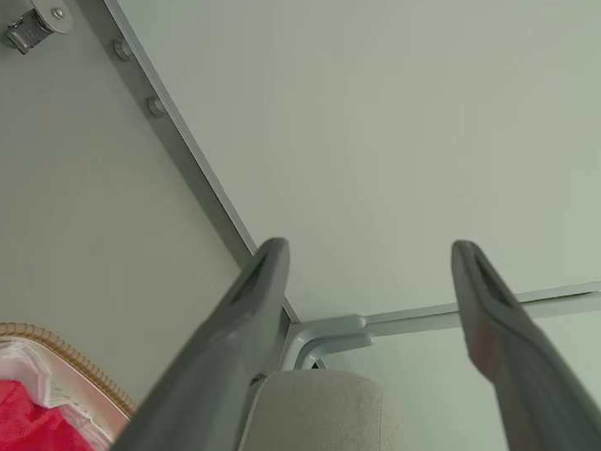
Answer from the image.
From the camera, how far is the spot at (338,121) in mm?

Roughly 671 millimeters

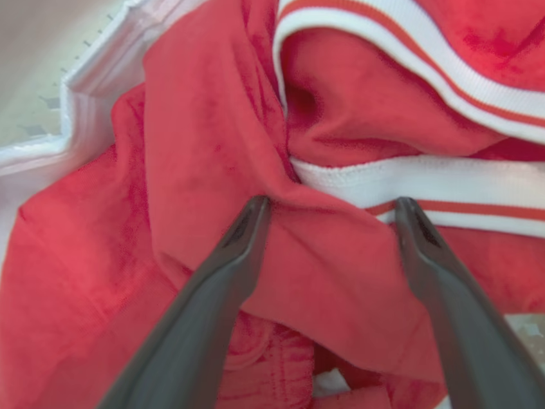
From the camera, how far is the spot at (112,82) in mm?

Roughly 126 millimeters

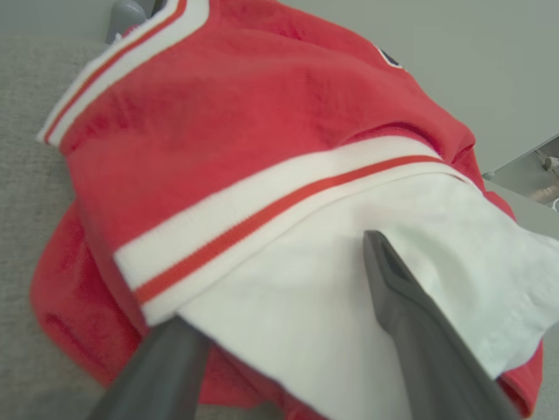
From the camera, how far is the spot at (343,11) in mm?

Roughly 444 millimeters

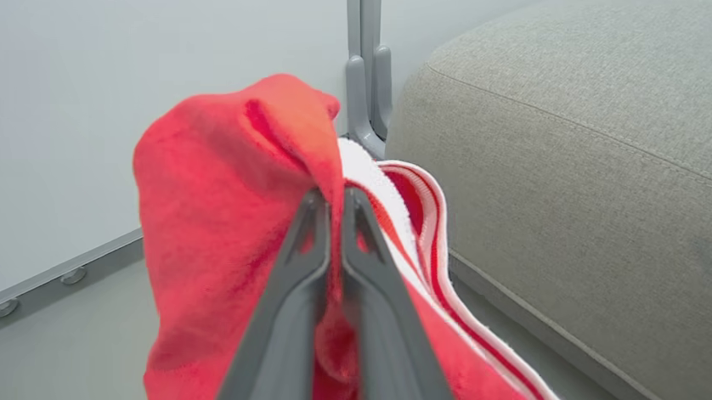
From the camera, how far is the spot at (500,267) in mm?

Roughly 498 millimeters

